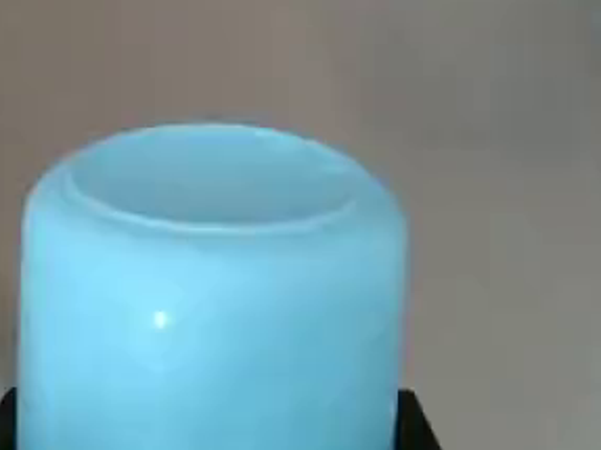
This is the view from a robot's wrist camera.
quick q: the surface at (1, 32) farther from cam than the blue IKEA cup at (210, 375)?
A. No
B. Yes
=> B
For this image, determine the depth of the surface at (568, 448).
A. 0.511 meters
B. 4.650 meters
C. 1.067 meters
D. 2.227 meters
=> A
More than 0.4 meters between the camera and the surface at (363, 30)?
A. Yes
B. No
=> B
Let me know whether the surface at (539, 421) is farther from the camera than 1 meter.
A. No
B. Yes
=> A
